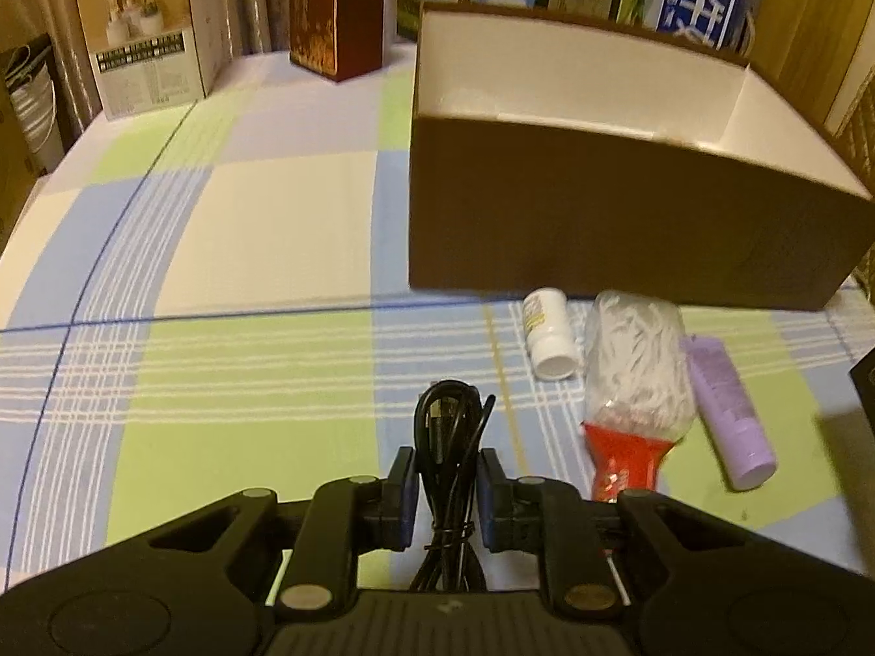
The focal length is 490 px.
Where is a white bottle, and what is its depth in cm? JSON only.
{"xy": [551, 338], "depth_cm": 25.9}
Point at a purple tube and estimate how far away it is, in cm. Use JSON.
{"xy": [730, 410], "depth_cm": 23.7}
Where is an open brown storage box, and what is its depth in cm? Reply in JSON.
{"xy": [625, 221], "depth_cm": 25.3}
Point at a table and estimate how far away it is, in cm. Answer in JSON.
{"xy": [215, 254], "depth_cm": 31.1}
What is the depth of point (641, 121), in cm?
44.3
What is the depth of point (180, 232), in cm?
32.2
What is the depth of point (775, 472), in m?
0.24
